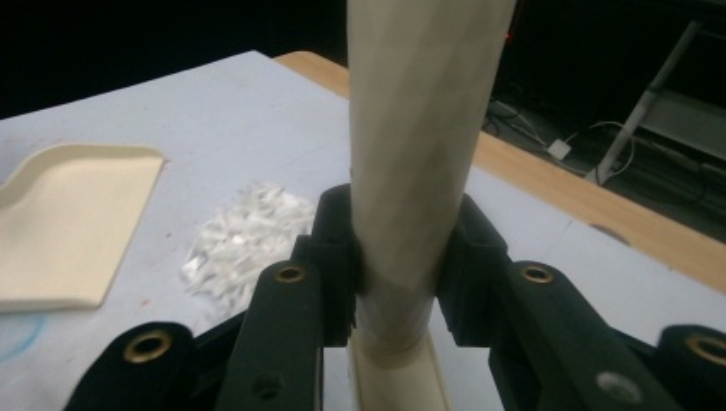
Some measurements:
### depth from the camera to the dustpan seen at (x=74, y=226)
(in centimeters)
30.3 cm

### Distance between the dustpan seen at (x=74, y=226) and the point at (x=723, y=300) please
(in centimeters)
51.4 cm

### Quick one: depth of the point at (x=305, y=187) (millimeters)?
355 mm

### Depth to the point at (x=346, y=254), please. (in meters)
0.078 m

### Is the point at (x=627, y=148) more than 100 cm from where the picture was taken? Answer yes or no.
yes

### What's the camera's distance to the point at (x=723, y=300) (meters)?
0.282 m

